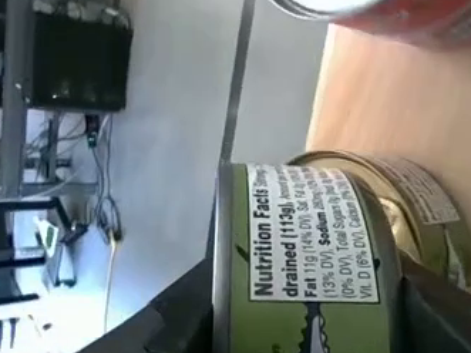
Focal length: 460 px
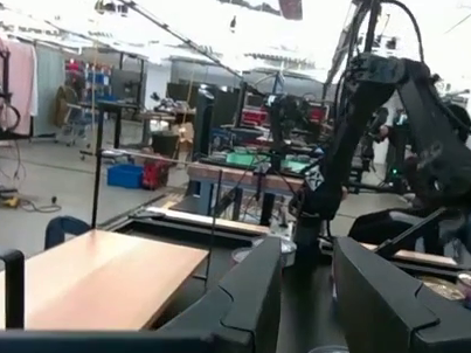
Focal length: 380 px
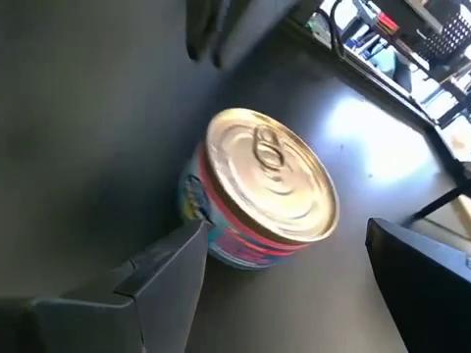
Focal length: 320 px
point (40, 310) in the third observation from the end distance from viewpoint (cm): 375.9
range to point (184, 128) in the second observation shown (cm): 425.8
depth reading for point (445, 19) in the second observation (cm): 362.6
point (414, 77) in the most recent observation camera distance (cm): 256.3
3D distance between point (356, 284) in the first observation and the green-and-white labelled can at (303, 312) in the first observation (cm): 1.1
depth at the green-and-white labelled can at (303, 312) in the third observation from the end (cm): 7.5
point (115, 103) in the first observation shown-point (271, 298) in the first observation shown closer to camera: point (271, 298) in the first observation shown
